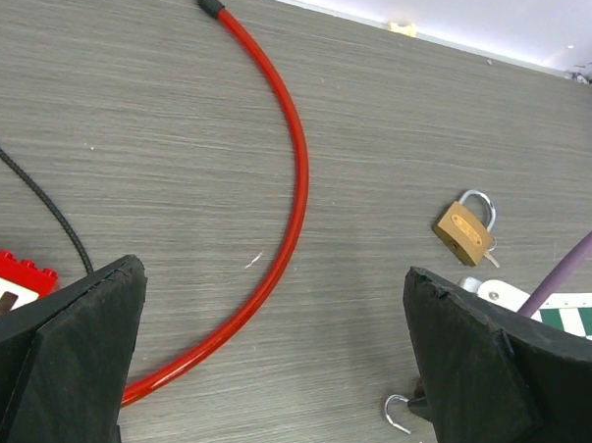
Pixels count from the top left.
Judging by eye, the small key at (491, 258) is 533 mm from the camera.
The distance between the camera and the point at (516, 209) comes out to 583 mm.
Out of the point at (316, 48) and the point at (46, 119), closest to the camera is the point at (46, 119).
Along the camera's viewing axis, the point at (270, 145) is 450 mm out.
Seen from the camera, the point at (182, 17) lies at a depth of 456 mm.
Between the point at (129, 79) and the point at (504, 106), the one lying at greater depth is the point at (504, 106).
